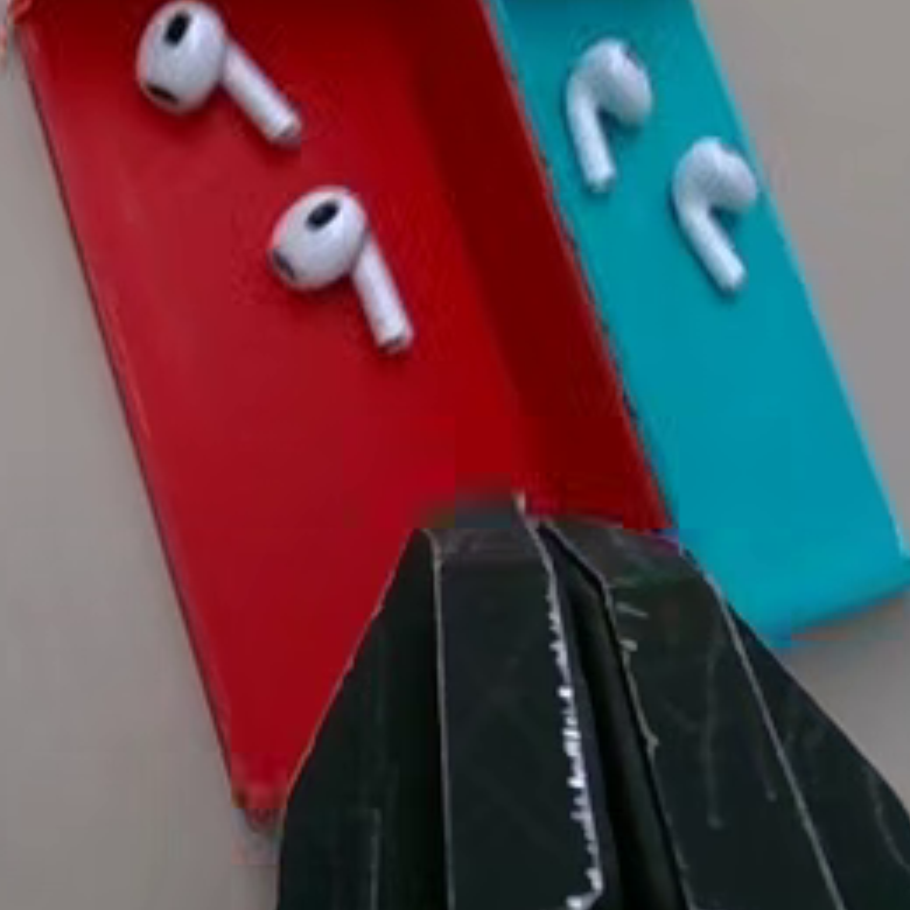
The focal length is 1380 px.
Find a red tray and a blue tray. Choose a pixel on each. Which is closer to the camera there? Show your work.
Red tray: pixel (295, 453), depth ~ 23.2 cm
Blue tray: pixel (740, 400), depth ~ 27.2 cm
Compare the depths: 23.2 < 27.2
Answer: red tray
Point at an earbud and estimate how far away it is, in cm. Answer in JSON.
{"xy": [187, 54], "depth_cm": 23.3}
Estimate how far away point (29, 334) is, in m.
0.222
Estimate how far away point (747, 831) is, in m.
0.063
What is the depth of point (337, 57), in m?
0.258
